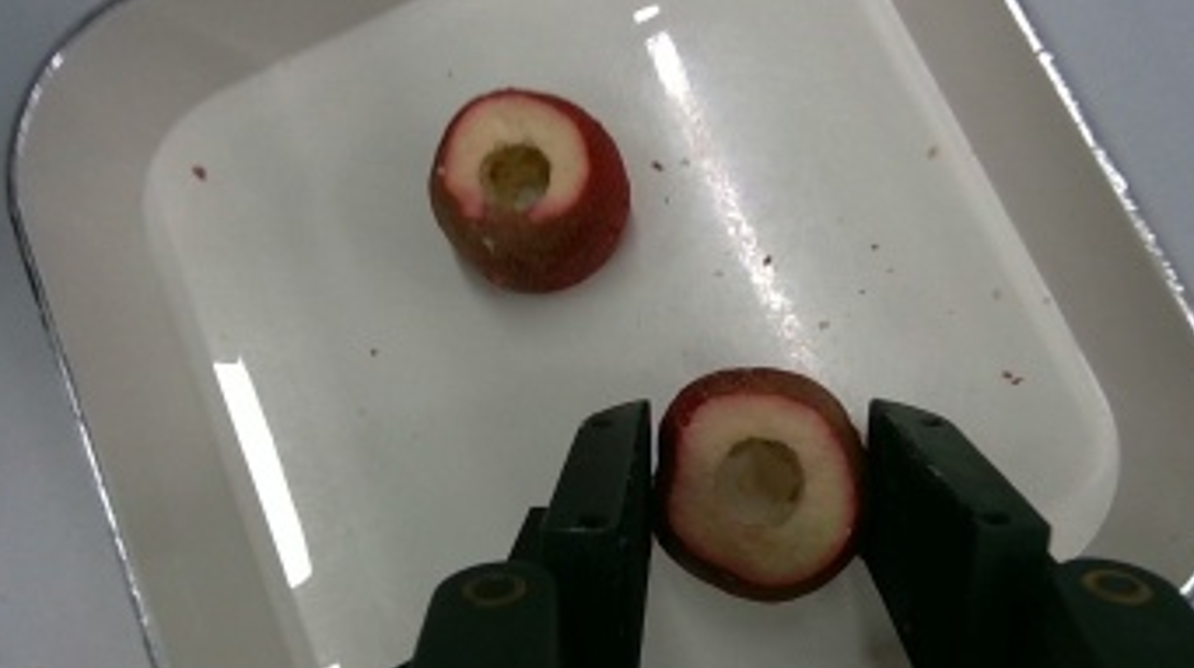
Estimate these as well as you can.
Is the fruit at (530, 183)'s width under 0.69 in? no
What's the range from the camera to the tray? Reply in plain English. From the lens, the tray is about 4.8 in away.
